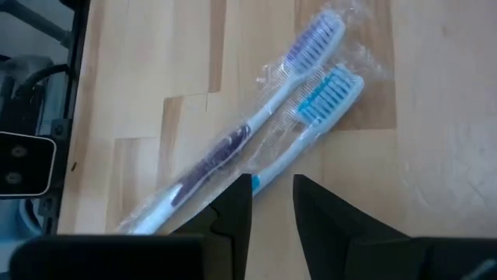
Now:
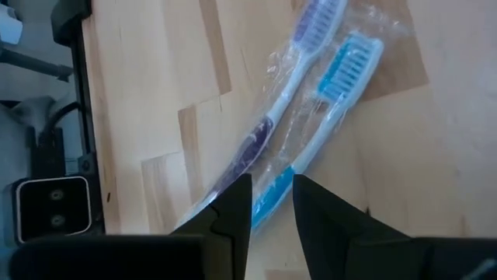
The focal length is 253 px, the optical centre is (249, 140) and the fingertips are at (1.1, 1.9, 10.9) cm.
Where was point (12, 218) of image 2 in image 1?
out of view
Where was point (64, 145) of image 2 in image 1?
[42, 104]
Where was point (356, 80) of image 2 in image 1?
[333, 109]
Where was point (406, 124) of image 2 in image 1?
[370, 159]
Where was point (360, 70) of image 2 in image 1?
[339, 101]
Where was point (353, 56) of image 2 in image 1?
[335, 86]
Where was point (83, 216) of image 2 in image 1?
[42, 180]
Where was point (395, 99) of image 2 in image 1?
[365, 135]
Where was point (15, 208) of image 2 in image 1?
out of view
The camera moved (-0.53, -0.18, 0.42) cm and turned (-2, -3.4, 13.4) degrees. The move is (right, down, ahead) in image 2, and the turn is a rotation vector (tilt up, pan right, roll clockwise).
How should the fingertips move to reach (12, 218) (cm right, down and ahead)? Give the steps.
Same point in image 1: out of view, so can't triangulate
Depth ≈ 16.2 cm
Right of the camera ≈ -15.3 cm
Down from the camera ≈ 5.1 cm
Offset = (right, down, depth) - fingertips = (-15.3, 5.1, 16.2) - (1.1, 1.9, 10.9) = (-16.4, 3.2, 5.3) cm
Between the fingers? no
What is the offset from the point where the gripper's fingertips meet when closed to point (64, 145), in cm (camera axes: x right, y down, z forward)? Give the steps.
Same point in image 1: (42, 104)
Lens distortion: small
With the camera's turn undone = (42, 104) rotated by (2, 3.4, -13.4) degrees = (62, 142)
Parallax in y = 142 - 145 = -3 px, too small to triangulate
Depth ≈ 20.4 cm
Right of the camera ≈ -15.1 cm
Down from the camera ≈ 0.4 cm
Offset = (right, down, depth) - fingertips = (-15.1, 0.4, 20.4) - (1.1, 1.9, 10.9) = (-16.2, -1.5, 9.5) cm
Between the fingers? no
